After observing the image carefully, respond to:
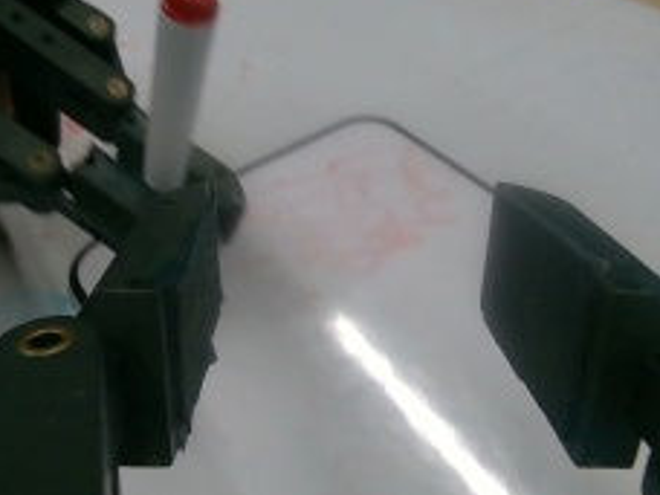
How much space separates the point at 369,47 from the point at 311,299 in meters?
0.188

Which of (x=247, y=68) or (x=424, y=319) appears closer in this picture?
(x=424, y=319)

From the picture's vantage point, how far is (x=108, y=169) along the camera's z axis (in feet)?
0.500

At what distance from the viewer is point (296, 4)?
15.60 inches

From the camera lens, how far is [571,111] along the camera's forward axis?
0.311 metres

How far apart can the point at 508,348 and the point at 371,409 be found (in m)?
0.109

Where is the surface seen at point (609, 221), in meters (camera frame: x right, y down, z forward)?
(0.112, -0.011, 0.258)

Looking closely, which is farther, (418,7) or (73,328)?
(418,7)

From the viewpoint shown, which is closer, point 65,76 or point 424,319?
point 65,76

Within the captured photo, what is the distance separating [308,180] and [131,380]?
8.05 inches

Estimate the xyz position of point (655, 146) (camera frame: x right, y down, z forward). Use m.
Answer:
(0.148, -0.047, 0.291)

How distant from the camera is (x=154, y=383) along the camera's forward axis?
2.86 inches

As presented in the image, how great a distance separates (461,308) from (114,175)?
0.422 ft

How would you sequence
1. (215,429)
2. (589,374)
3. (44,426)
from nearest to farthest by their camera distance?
(44,426) → (589,374) → (215,429)

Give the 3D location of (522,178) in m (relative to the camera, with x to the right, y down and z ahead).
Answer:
(0.084, -0.031, 0.277)

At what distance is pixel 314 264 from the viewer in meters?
0.239

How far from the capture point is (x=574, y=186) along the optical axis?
273mm

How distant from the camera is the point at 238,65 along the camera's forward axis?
0.346 meters

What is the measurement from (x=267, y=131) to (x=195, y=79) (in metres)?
0.166

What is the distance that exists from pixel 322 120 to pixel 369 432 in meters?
0.167

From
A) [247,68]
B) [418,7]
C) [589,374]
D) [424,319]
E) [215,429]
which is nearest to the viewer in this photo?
[589,374]

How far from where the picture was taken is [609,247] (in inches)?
3.11

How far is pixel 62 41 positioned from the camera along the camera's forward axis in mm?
164
